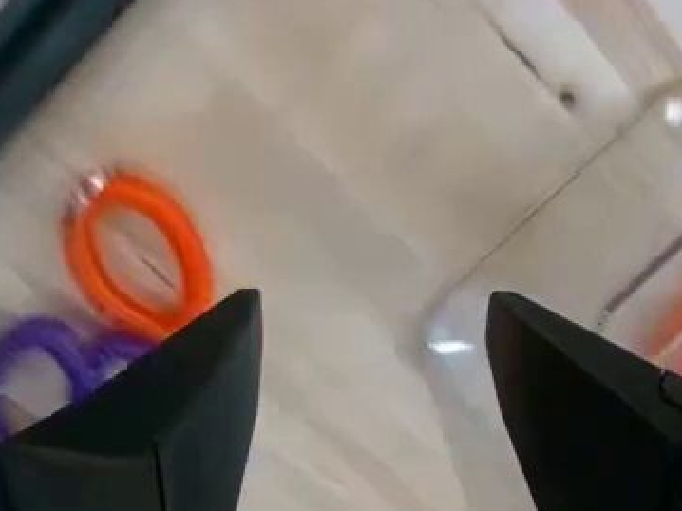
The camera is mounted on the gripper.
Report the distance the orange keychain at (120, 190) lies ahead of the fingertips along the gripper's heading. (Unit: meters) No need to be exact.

0.08 m

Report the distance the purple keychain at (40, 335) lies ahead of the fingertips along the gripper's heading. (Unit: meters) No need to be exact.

0.07 m

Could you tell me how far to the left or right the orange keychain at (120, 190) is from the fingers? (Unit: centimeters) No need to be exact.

left 7 cm

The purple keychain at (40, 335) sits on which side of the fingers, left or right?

left

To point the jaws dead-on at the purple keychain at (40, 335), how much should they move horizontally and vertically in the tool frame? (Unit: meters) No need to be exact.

left 0.10 m, down 0.04 m

